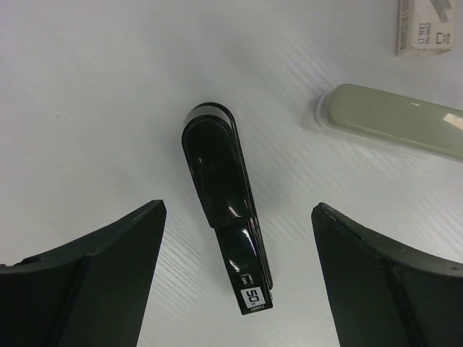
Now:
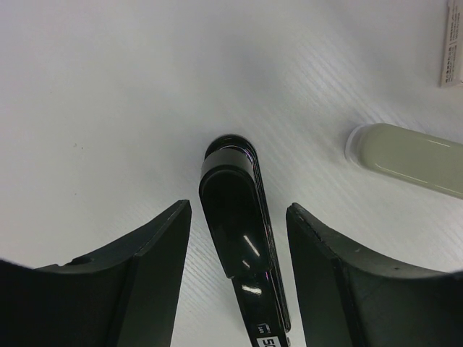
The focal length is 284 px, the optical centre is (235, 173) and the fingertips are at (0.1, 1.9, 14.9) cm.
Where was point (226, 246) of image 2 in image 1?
[208, 193]
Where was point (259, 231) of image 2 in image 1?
[239, 180]
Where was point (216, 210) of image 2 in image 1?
[197, 158]
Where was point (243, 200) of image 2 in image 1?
[224, 148]
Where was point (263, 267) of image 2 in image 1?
[245, 215]
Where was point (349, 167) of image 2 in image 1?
[321, 131]
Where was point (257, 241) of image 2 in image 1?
[237, 189]
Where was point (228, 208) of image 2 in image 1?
[211, 156]
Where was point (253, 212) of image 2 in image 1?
[233, 161]
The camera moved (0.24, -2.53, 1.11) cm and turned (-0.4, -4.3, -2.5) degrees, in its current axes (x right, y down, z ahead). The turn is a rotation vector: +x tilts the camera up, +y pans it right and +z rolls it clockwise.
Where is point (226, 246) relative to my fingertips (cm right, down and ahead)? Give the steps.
In image 1: (208, 193)
Lens distortion: small
Corrected for the turn = (208, 193) rotated by (0.4, 4.3, 2.5) degrees = (229, 190)
Disparity in y = 190 - 246 = -56 px
Pixels from centre = 190 - 173 = 17 px
Depth = (focal length · move down - pixels from centre · move ahead) / disparity = (284 · (-2.53) - 17 · 1.11) / (-56) = (-718.52 - 18.87) / (-56) = -737.39 / (-56) = 13.2 cm
Right of the camera = (x - centre x) · depth / focal length = (226 - 235) · 13.2 / 284 = -0.4 cm
Down from the camera = (y - centre y) · depth / focal length = (246 - 173) · 13.2 / 284 = 3.4 cm
From the fingertips = (right, down, depth) - fingertips = (-0.4, 3.4, 13.2) - (0.1, 1.9, 14.9) = (-0.5, 1.5, -1.7) cm
Is that point where the fingertips would close? yes
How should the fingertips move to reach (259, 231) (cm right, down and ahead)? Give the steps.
In image 1: (239, 180)
Lens distortion: small
Corrected for the turn = (239, 180) rotated by (0.4, 4.3, 2.5) degrees = (260, 179)
Disparity in y = 179 - 231 = -52 px
Pixels from centre = 179 - 173 = 6 px
Depth = (focal length · move down - pixels from centre · move ahead) / disparity = (284 · (-2.53) - 6 · 1.11) / (-52) = (-718.52 - 6.66) / (-52) = -725.18 / (-52) = 13.9 cm
Right of the camera = (x - centre x) · depth / focal length = (259 - 235) · 13.9 / 284 = 1.2 cm
Down from the camera = (y - centre y) · depth / focal length = (231 - 173) · 13.9 / 284 = 2.8 cm
From the fingertips = (right, down, depth) - fingertips = (1.2, 2.8, 13.9) - (0.1, 1.9, 14.9) = (1.1, 0.9, -1.0) cm
Is that point where the fingertips would close? yes
